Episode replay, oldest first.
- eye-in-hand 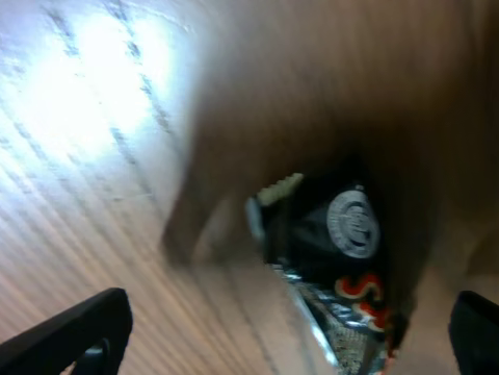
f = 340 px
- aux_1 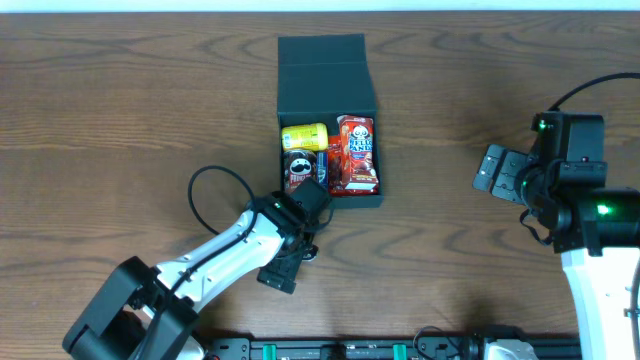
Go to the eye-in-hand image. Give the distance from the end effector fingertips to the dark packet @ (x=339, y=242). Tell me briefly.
The dark packet @ (x=339, y=242) is located 1.3 inches from the end effector's fingertips.

